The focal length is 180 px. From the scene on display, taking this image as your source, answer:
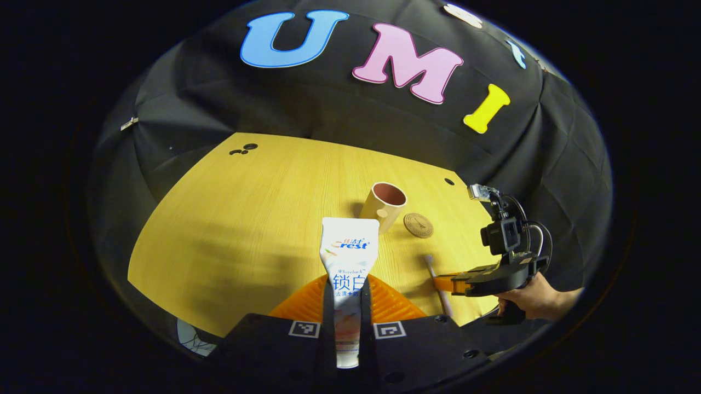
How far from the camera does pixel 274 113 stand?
0.52 m

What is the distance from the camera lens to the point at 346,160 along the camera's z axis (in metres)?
0.60

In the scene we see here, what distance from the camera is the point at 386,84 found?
0.45 meters

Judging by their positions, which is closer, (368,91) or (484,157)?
(368,91)

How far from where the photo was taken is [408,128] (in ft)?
2.01

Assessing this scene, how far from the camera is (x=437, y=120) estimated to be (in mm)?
569

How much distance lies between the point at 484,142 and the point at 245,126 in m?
1.08

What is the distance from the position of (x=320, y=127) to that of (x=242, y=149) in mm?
301

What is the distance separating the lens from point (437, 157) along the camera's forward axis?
74.0cm

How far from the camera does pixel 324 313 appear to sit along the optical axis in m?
0.08

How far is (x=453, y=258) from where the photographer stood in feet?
1.24

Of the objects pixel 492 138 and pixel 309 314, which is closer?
pixel 309 314

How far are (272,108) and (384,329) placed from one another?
697mm

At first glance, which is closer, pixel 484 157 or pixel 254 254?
pixel 254 254

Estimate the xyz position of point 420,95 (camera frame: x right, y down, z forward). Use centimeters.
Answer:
(25.5, -43.5, 48.3)

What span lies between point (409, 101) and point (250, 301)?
2.504ft

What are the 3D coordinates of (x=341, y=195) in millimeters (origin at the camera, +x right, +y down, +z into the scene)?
(-22, -20, 456)

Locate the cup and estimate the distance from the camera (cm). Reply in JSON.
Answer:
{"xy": [383, 205], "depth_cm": 32.3}
